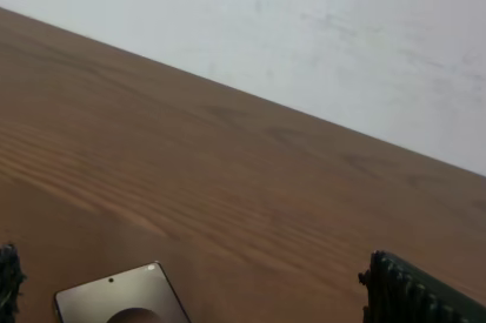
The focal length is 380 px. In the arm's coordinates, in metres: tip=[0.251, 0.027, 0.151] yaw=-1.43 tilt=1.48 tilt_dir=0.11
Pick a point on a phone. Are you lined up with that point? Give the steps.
Phone: at (121, 311)
Going straight down, the gripper lands: below the picture
Offset right in the picture ≈ -0.006 m
Offset up in the picture ≈ 0.084 m
Picture right, in the arm's axes = (cos(yaw), sin(yaw)) = (cos(-1.43), sin(-1.43)) = (0.140, -0.990)
Picture up, in the arm's axes = (-sin(yaw), cos(yaw)) = (0.990, 0.140)
Move = offset right × picture right + offset up × picture up = -0.006 × (0.140, -0.990) + 0.084 × (0.990, 0.140) = (0.082, 0.018) m
Target = tip + move = (0.251, 0.027) + (0.082, 0.018) = (0.333, 0.045) m
Distance to move = √(0.082² + 0.018²) = 0.084 m
Lined up (within 0.02 m)? 0.084 ≥ 0.02, so no
